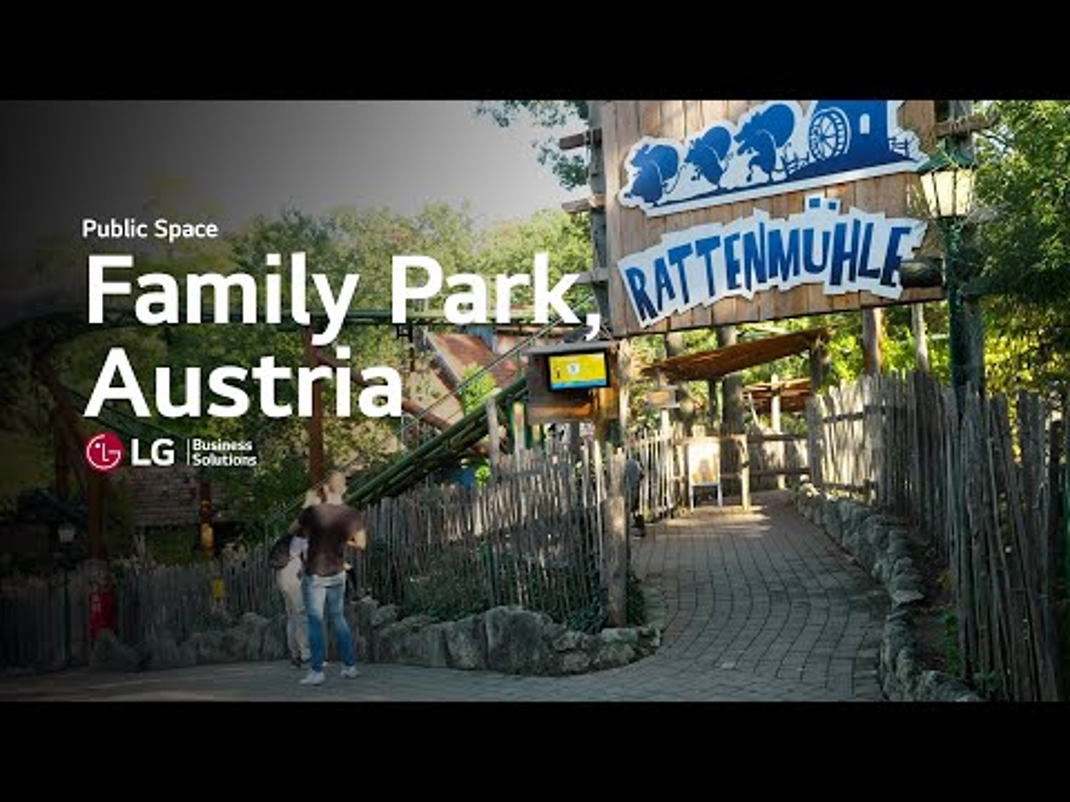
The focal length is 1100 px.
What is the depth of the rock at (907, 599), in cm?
556.6
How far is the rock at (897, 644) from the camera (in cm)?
485.9
